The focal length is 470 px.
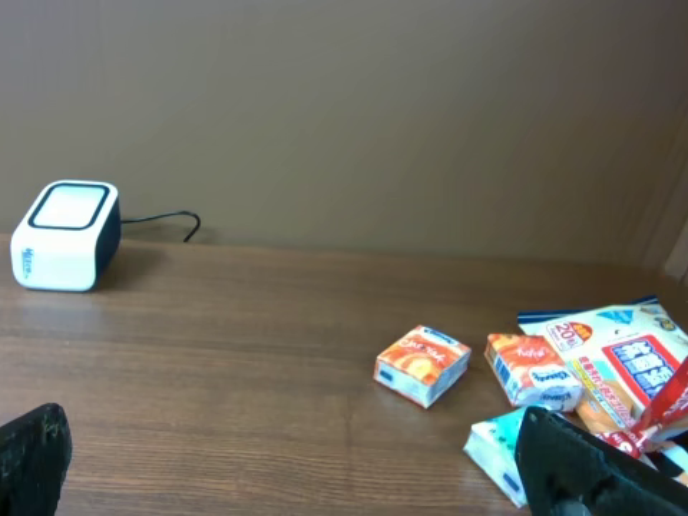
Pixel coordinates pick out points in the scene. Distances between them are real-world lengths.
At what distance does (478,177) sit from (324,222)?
8.22 inches

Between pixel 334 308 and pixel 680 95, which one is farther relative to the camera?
pixel 680 95

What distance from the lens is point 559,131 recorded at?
614 mm

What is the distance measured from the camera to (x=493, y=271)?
63.6cm

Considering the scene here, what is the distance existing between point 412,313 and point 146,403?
0.942 ft

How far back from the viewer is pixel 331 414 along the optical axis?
0.36m

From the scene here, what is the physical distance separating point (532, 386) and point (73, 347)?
389 mm

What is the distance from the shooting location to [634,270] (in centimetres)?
69.1

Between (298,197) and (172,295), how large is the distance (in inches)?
8.49

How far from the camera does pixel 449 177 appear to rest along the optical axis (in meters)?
0.62

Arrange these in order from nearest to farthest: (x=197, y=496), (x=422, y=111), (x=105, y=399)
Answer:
1. (x=197, y=496)
2. (x=105, y=399)
3. (x=422, y=111)

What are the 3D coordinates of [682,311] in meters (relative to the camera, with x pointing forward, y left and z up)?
(0.589, -0.396, -0.063)

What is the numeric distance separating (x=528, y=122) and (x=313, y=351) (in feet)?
1.32

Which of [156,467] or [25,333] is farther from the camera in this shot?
[25,333]

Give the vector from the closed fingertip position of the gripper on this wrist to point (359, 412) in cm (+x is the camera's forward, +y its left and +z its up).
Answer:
(27.3, -2.2, -8.6)

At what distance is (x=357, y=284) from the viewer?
0.56m

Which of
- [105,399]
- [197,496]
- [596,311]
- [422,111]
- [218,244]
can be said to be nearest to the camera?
[197,496]

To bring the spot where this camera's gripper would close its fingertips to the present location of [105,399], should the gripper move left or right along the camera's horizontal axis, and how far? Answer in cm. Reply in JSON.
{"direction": "left", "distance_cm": 17.4}

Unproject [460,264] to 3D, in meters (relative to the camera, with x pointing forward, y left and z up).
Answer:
(0.644, -0.155, -0.009)

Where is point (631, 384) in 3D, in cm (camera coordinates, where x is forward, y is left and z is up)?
(39.4, -22.7, -10.1)

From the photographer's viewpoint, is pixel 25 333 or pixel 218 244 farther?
pixel 218 244

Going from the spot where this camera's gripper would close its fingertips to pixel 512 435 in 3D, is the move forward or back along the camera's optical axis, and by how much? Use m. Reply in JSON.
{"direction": "forward", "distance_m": 0.230}

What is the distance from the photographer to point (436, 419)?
14.65 inches

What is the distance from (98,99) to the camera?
0.54 meters

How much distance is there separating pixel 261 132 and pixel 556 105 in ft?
1.20

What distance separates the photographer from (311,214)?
2.055ft

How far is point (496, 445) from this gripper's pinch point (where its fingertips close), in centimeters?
26.5
